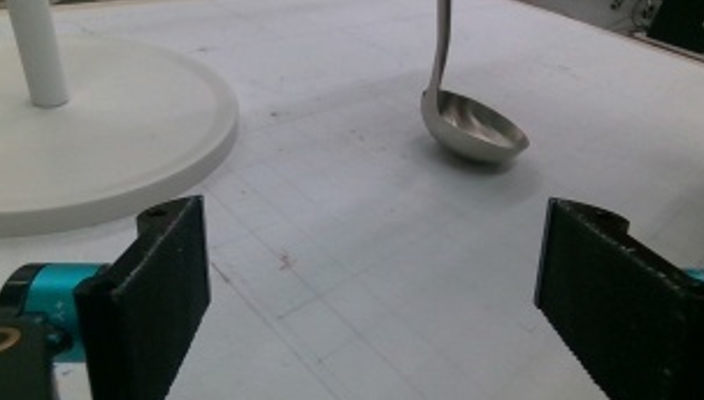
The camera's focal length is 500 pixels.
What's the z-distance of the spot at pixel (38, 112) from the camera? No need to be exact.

The range from the camera to the spot at pixel (38, 112) is 26 cm.

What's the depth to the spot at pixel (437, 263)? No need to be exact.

The z-distance from the camera to the spot at pixel (437, 263) is 23 cm.

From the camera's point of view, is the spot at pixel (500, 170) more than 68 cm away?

No.

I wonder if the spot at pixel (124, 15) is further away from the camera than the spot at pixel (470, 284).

Yes.

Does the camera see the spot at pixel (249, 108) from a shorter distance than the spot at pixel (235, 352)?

No.

